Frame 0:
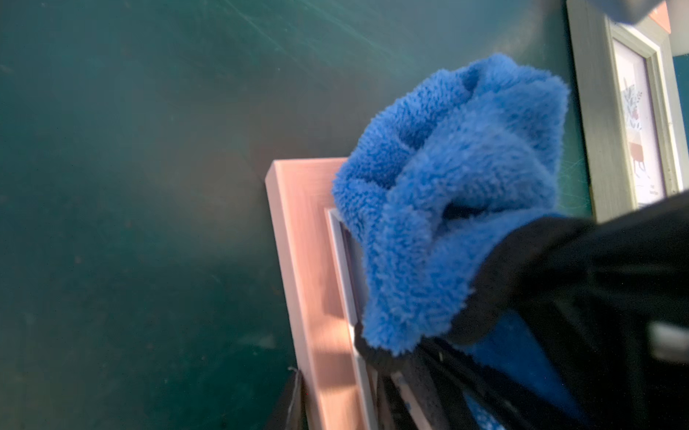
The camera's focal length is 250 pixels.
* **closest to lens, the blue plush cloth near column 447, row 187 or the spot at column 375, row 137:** blue plush cloth near column 447, row 187
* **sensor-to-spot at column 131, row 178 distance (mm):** 81
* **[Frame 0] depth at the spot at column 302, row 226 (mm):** 84
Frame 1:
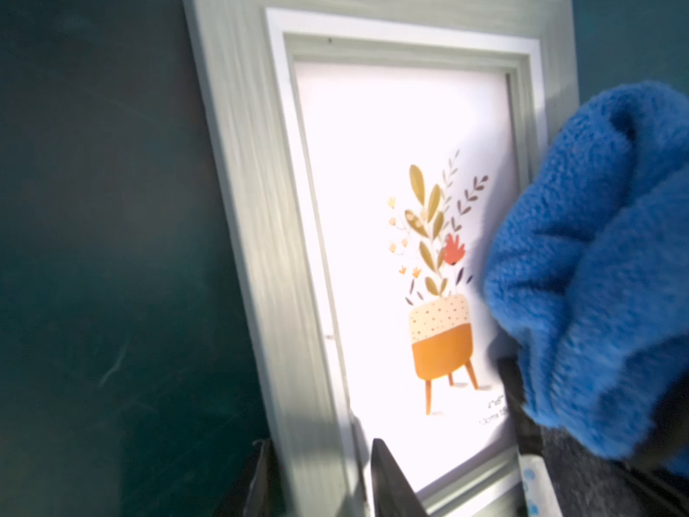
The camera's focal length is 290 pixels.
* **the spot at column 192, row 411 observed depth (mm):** 86
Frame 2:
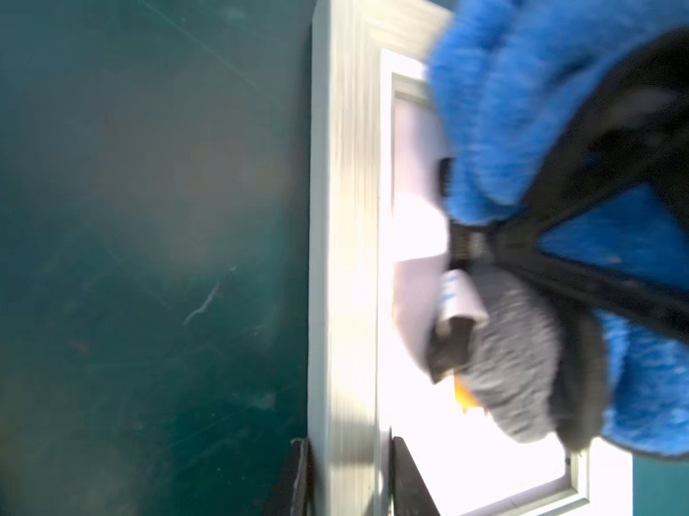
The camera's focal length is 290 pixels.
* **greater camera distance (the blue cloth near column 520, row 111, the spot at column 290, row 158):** spot at column 290, row 158
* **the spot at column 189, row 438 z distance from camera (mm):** 86
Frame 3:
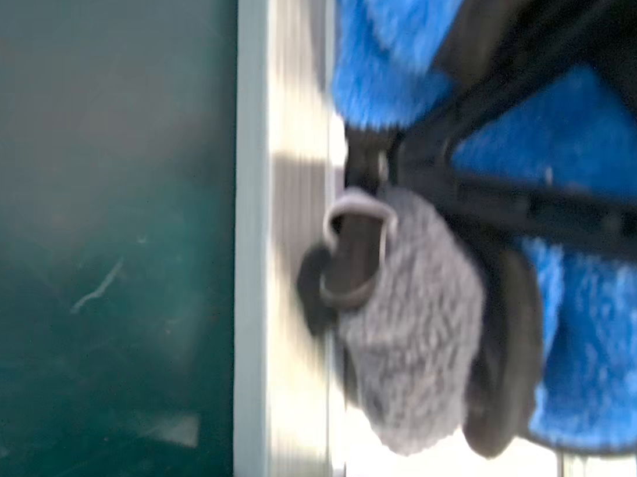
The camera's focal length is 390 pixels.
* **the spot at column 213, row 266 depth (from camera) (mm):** 93
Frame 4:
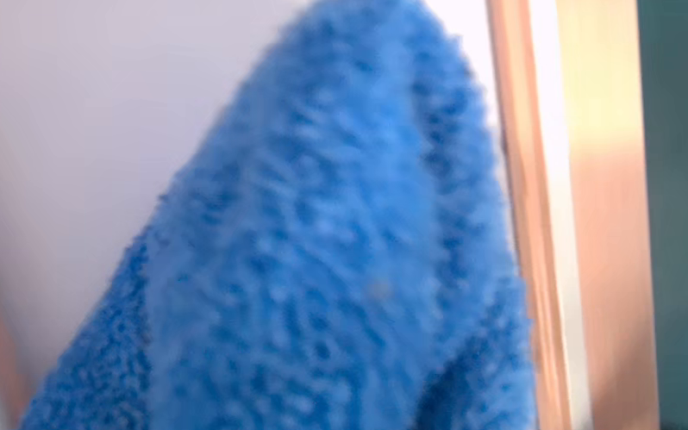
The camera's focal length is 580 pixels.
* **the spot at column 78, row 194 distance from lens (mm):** 88
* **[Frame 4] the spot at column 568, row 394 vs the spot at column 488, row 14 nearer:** spot at column 488, row 14
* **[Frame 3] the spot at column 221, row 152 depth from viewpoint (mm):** 95
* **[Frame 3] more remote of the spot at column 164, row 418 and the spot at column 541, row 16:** spot at column 164, row 418
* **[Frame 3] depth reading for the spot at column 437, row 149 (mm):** 78
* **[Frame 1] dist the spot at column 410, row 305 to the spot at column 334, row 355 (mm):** 38
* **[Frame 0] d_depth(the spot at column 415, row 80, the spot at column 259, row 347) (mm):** 47
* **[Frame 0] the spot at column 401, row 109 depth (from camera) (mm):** 82
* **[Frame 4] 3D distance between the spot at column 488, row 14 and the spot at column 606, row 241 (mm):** 52
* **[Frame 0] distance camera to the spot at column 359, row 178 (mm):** 77
